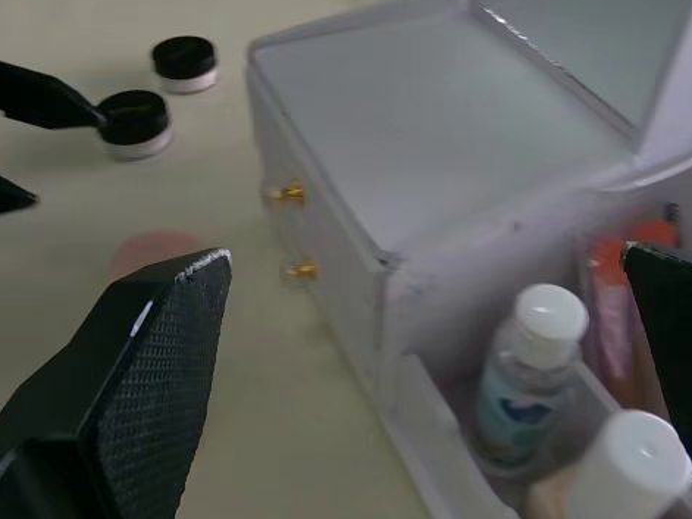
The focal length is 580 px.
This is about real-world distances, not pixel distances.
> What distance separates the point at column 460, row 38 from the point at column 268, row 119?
12.0 cm
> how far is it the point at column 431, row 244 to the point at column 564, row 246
7.0 cm
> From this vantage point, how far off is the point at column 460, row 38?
32.0 cm
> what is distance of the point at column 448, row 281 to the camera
23.1 cm
